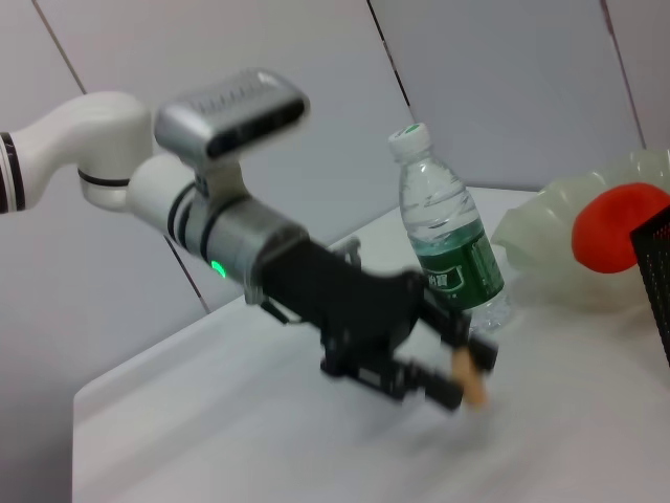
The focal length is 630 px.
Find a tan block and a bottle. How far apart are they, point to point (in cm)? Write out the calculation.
Tan block: pixel (468, 373), depth ≈ 39.0 cm
Bottle: pixel (447, 232), depth ≈ 49.4 cm
Offset across the image ≈ 9.0 cm
Depth offset = 49.4 − 39.0 = 10.4 cm
Distance = √(offset across the image² + depth offset²) = √(9.0² + 10.4²) = 13.8 cm
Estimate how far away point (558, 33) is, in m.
0.632
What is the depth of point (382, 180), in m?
0.967
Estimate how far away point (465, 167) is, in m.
0.912
